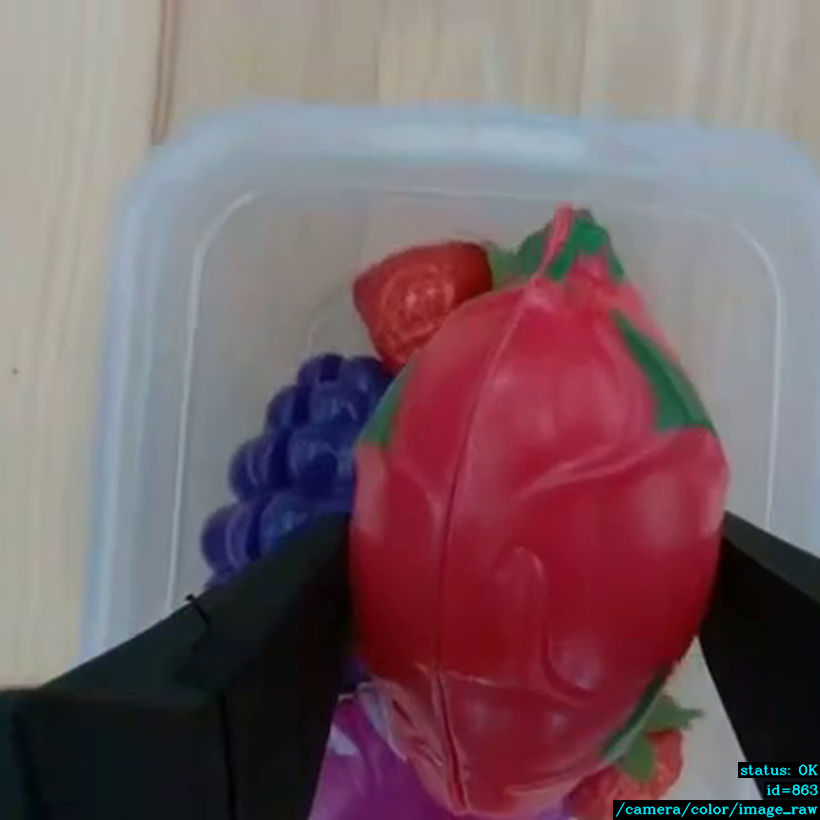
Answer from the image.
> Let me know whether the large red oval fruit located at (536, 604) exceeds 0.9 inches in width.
yep
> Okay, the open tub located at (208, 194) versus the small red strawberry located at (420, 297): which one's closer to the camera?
Closer: the small red strawberry
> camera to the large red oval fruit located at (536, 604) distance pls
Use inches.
Depth: 3.1 inches.
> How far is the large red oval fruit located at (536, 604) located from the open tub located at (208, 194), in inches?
I'd say 5.2 inches.
